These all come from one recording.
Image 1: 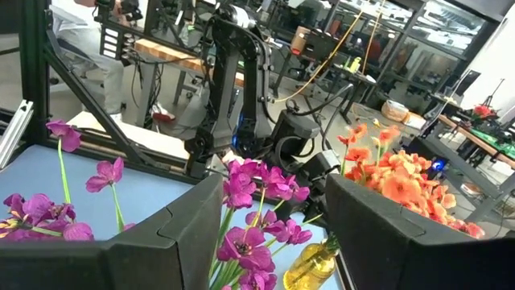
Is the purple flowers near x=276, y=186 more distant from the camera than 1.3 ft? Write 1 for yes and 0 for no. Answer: 0
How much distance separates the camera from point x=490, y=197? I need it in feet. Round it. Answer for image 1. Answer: 8 ft
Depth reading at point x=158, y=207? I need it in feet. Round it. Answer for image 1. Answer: 2 ft
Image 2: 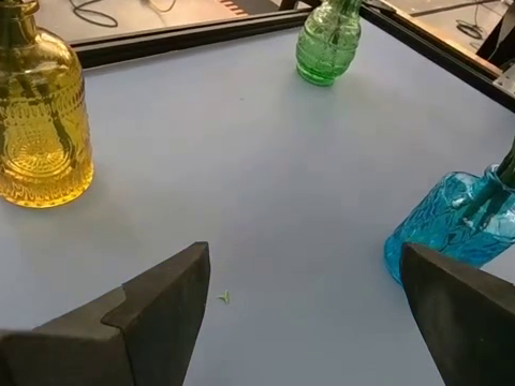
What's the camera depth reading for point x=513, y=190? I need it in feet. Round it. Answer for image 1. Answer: 8 ft
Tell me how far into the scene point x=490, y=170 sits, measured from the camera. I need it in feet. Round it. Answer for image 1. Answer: 9 ft
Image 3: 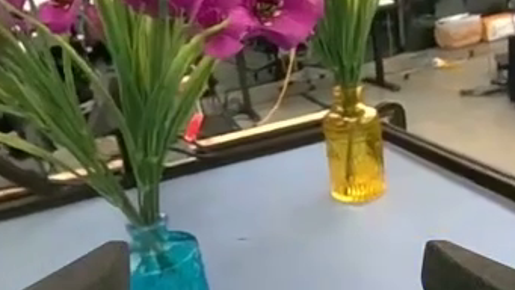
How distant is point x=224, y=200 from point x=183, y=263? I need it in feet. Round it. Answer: 1 ft
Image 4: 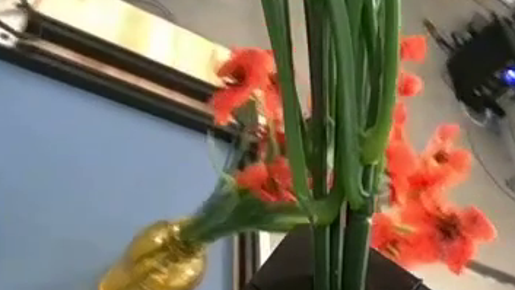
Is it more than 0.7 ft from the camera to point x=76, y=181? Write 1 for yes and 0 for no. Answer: 1
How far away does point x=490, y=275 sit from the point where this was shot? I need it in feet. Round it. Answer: 7 ft
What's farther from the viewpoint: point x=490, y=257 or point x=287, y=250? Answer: point x=490, y=257
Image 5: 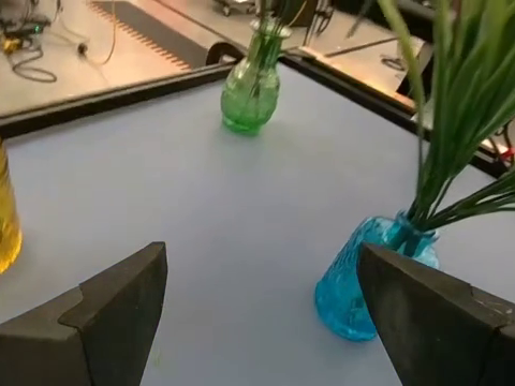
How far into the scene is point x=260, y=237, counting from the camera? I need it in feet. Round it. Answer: 1 ft
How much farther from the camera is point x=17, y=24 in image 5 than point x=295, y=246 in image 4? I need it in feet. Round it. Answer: 7 ft
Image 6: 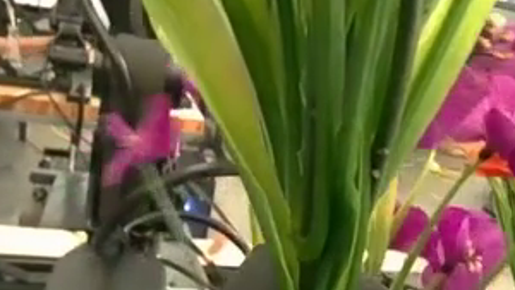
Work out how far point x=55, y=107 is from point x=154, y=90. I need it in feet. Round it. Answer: 4 ft
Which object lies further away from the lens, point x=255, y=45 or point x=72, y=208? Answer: point x=72, y=208
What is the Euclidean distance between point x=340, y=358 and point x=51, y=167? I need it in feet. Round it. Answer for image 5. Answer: 1 ft
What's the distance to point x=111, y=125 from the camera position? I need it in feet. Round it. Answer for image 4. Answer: 2 ft
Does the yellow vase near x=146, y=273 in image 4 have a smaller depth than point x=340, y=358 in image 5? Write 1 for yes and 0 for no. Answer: 0
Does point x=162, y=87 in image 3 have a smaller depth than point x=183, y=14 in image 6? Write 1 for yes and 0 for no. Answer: 0
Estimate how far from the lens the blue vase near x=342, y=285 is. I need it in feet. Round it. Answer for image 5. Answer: 1 ft
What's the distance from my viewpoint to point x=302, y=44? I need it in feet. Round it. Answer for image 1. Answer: 13 ft
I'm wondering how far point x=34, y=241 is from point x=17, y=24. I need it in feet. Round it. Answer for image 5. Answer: 9 ft
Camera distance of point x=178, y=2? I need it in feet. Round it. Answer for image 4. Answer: 7 ft
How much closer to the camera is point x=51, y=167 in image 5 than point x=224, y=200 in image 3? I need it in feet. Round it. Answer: 1 ft
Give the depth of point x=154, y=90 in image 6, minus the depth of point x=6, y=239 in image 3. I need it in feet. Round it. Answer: -1 ft
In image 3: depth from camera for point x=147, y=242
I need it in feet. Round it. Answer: 1 ft
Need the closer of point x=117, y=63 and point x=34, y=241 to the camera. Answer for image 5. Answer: point x=34, y=241
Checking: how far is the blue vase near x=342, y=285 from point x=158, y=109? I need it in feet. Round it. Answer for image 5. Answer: 1 ft
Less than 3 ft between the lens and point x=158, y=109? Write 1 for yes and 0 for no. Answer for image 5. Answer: 1
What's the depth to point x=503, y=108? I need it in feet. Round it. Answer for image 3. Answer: 12 ft
